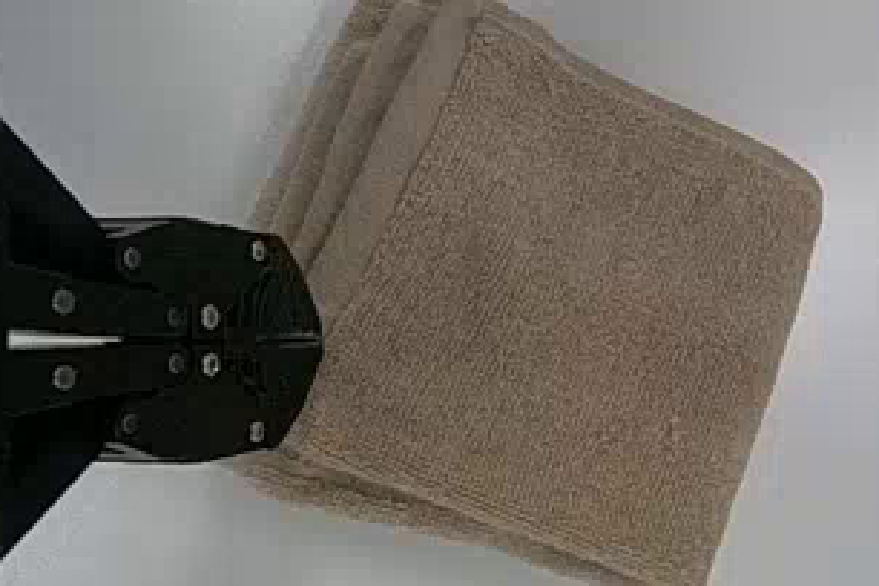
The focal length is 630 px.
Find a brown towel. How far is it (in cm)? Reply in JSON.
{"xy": [558, 251], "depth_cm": 23.9}
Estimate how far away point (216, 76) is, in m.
0.23
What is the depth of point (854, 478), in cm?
30.7
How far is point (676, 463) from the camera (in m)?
0.24
